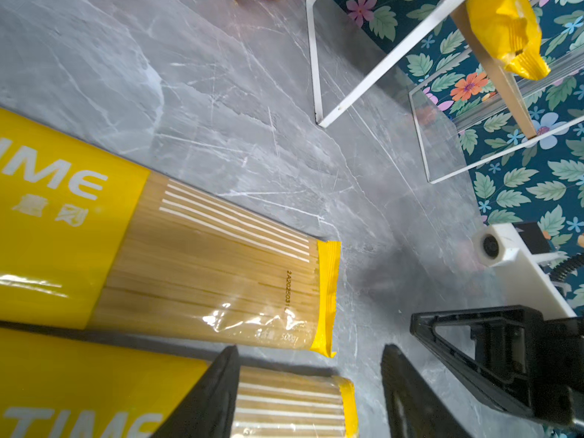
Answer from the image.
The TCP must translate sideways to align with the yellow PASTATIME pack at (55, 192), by 11 cm left.
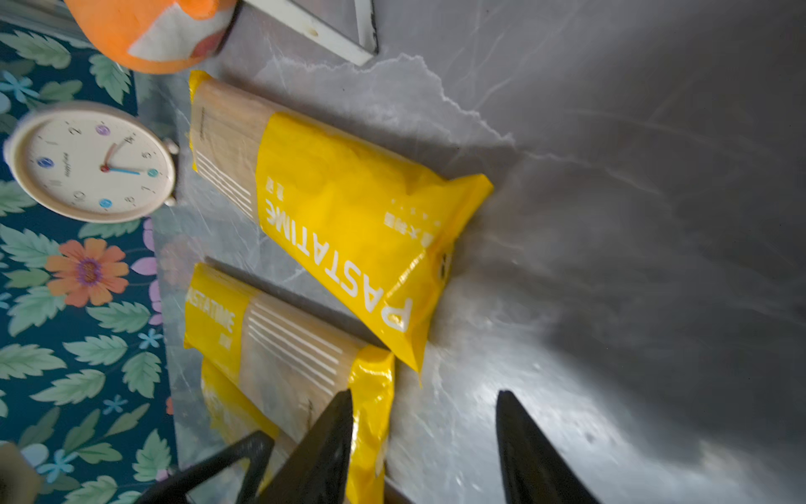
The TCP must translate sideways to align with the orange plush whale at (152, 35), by 20 cm left.
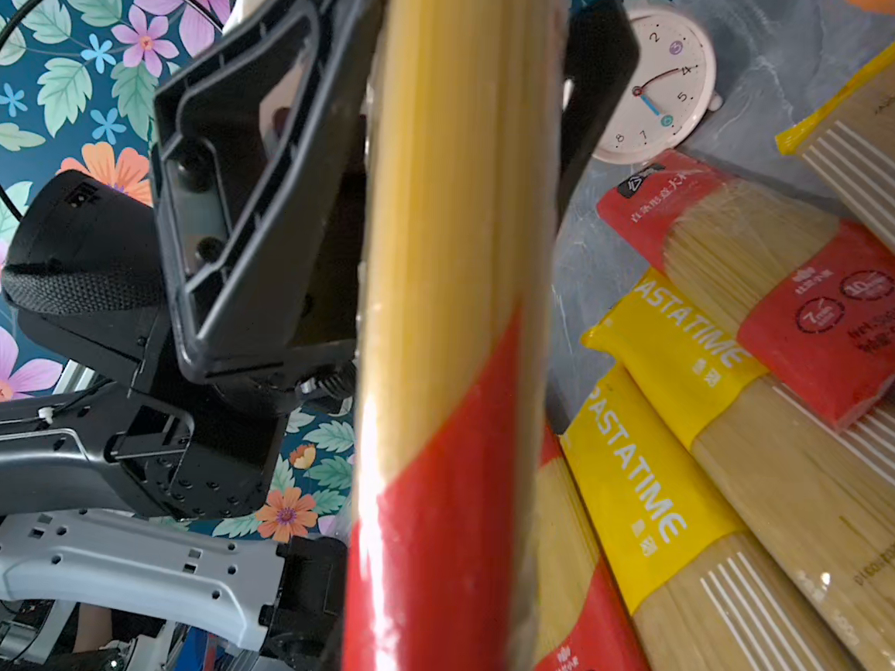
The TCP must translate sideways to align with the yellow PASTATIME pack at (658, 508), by 14 cm right.
